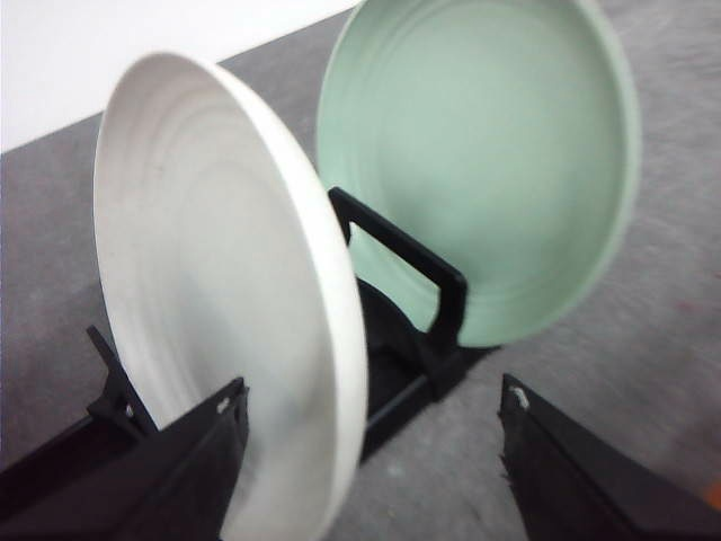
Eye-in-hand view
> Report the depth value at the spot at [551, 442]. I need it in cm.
around 9.5 centimetres
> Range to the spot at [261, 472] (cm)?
around 22.2 centimetres
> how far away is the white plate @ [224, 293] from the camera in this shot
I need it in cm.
around 24.0 centimetres
